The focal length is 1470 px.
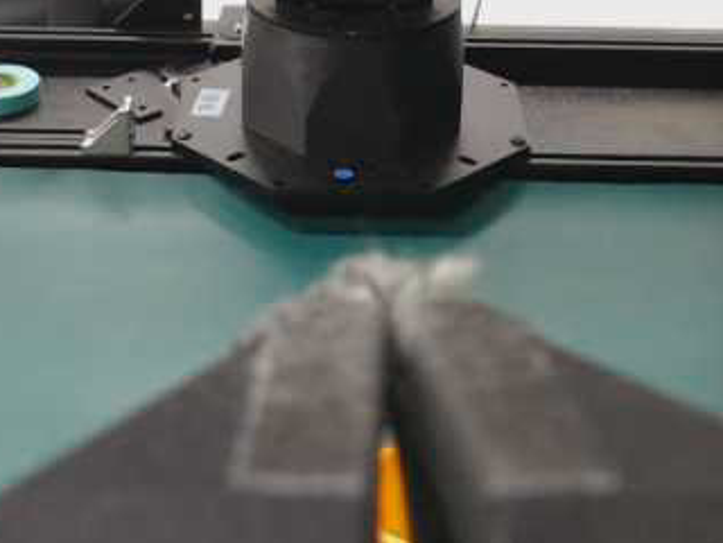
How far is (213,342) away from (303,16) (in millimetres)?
198

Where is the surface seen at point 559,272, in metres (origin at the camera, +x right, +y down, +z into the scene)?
(0.098, 0.001, 0.733)

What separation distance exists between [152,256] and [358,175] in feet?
0.387

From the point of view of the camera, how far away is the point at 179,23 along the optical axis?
994mm

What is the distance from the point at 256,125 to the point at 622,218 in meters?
0.205

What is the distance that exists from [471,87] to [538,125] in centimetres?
4.6

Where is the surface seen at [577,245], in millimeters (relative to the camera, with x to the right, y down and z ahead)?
(110, -13, 756)

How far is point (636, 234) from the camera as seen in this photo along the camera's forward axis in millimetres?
768

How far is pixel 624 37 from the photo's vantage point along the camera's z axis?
36.83 inches

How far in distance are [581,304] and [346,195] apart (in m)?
0.134

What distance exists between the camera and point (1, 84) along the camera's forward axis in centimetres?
89.2

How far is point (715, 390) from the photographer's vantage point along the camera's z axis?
651mm

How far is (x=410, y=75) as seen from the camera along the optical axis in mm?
766

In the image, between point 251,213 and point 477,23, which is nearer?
point 251,213

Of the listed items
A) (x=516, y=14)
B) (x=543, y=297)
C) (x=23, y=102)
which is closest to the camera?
(x=543, y=297)

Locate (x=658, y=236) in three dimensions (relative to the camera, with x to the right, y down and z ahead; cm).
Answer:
(15.4, -1.8, 76.7)

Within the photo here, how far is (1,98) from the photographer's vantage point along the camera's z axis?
0.862 metres

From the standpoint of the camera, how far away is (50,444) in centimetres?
59.8

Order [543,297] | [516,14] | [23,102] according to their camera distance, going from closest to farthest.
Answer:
[543,297] < [23,102] < [516,14]

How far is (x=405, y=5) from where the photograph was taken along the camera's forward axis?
2.481 feet

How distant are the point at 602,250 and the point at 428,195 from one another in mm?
93

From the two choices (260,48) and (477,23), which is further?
(477,23)

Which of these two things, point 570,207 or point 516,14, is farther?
point 516,14
